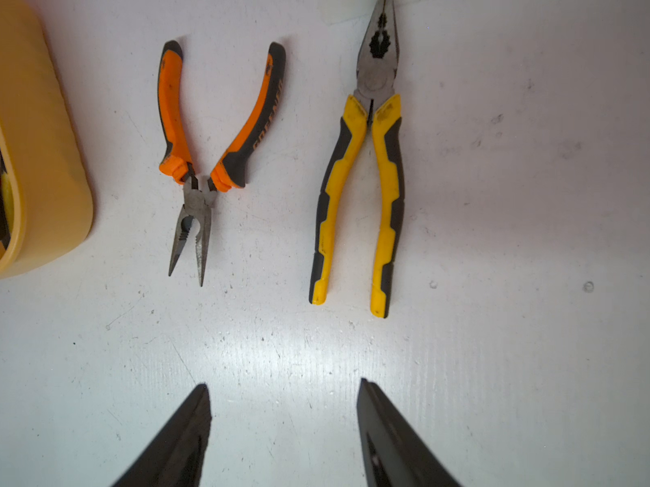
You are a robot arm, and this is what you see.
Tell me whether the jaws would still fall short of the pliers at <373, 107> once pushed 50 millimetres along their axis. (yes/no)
Yes
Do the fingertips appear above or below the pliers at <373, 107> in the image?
Below
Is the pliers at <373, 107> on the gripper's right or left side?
Right
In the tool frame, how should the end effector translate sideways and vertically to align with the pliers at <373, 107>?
Right: 48 millimetres, up: 83 millimetres
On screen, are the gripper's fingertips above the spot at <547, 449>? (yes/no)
Yes
